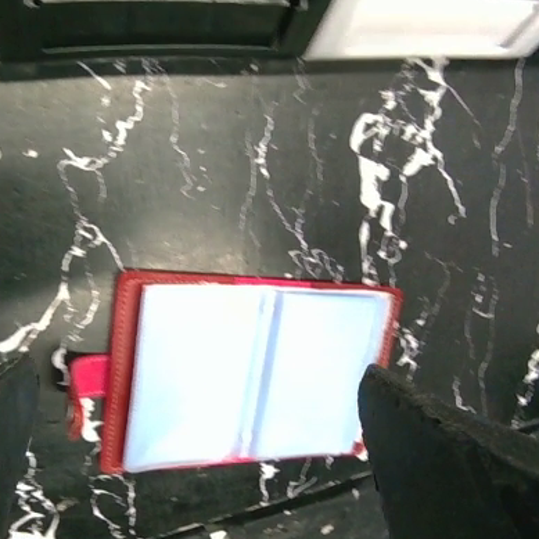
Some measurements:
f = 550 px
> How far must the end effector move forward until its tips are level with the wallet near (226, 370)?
Counting only the direction the gripper points, the wallet near (226, 370) is ahead of the jaw tips by 2.7 inches.
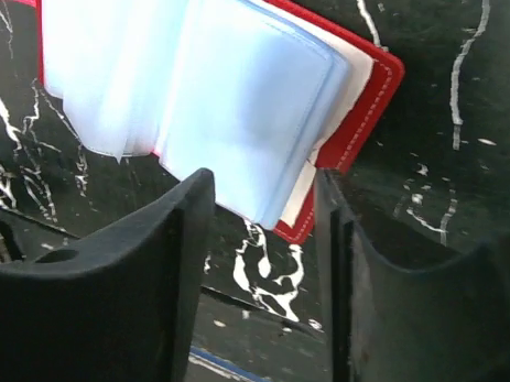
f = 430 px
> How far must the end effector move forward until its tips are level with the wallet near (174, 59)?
Counting only the direction the gripper points, the wallet near (174, 59) is ahead of the jaw tips by 2.0 inches.
